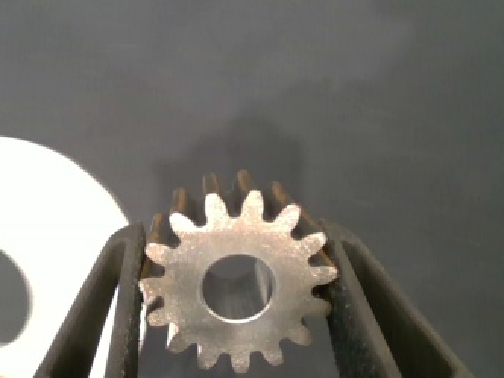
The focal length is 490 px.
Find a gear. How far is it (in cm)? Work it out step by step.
Location: (214, 321)
Edges: (149, 257), (319, 286)
Apparent span = sqrt((319 - 149)**2 + (286 - 257)**2) = 172 px
True span ~ 3.6 cm
Distance = focal length * true span / apparent span = 490 * 3.6 / 172 = 10.3 cm
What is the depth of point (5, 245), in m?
0.22
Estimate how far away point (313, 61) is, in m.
0.19
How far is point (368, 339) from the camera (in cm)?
8.6
